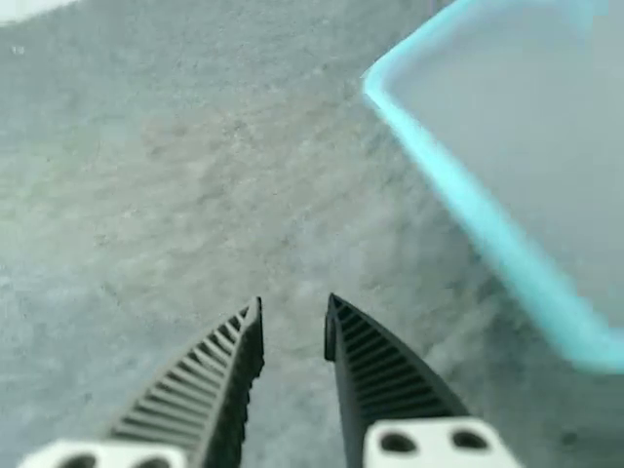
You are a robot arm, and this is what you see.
Q1. Okay, the surface at <137, 272> versus the surface at <193, 431>: which one's closer to the camera?
A1. The surface at <193, 431>

Q2. When you look at this photo, can you tell me which of the two, the surface at <253, 143> or the surface at <566, 381>, is positioned farther away from the camera that took it?
A2. The surface at <253, 143>

Q3. Estimate the camera's range to the surface at <46, 181>. Report lengths in inches.
A3. About 11.9 inches

Q4. camera to the surface at <614, 295> distance pls
Report lengths in inches.
A4. About 7.5 inches

Q5. From this vantage point, how far off is the surface at <354, 90> (inches)?
A5. About 10.1 inches

